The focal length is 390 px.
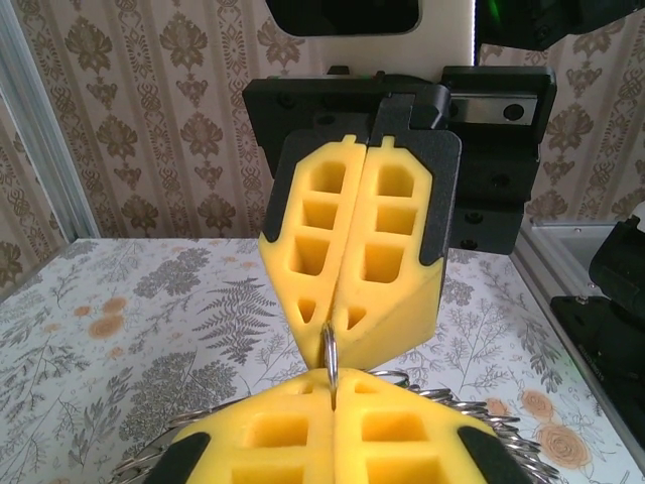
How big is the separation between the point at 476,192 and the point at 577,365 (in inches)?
14.16

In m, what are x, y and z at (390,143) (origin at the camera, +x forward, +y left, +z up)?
(0.113, -0.019, 0.028)

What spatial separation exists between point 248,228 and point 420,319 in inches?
24.63

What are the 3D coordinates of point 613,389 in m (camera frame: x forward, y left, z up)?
(0.367, -0.271, -0.139)

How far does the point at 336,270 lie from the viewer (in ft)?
0.335

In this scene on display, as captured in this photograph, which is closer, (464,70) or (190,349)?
(464,70)

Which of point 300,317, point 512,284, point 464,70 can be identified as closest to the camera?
point 300,317

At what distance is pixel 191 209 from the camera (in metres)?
0.694

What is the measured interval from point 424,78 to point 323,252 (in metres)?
0.069

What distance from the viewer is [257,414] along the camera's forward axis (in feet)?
0.232

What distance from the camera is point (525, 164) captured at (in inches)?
5.09

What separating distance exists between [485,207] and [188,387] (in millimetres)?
357

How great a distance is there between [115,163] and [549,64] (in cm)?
68.8

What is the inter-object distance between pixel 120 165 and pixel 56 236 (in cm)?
17.1

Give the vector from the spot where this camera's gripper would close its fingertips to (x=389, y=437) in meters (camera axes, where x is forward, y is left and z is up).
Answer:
(-0.021, -0.010, -0.002)

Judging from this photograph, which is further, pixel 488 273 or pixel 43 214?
pixel 43 214

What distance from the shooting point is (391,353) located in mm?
107

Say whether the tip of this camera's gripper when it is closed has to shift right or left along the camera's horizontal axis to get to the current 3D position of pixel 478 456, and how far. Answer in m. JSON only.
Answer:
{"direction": "right", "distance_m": 0.020}

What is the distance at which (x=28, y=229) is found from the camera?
24.40 inches

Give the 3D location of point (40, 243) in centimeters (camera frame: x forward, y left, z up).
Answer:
(64.3, 47.2, -0.1)

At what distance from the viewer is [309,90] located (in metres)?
0.129

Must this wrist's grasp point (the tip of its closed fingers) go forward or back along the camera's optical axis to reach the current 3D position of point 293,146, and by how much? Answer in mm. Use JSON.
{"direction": "forward", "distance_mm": 27}

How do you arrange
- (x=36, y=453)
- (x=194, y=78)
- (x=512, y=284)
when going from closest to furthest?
(x=36, y=453)
(x=512, y=284)
(x=194, y=78)

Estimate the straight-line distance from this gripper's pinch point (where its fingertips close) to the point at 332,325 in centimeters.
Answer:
1.4

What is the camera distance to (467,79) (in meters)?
0.122

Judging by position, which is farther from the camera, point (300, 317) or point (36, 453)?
point (36, 453)

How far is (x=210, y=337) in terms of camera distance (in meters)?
0.457
